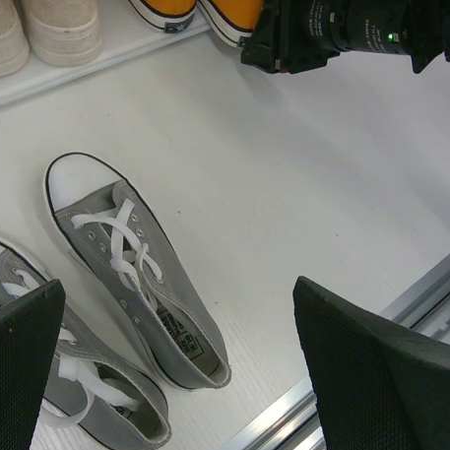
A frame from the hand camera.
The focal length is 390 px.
The cream fabric shoe near 63,27 is to the right of the end effector, true? Return a boolean.
=> false
Would the cream fabric shoe near 63,27 remain out ahead of the end effector after it moves 600 millimetres forward? Return a boolean.
=> false
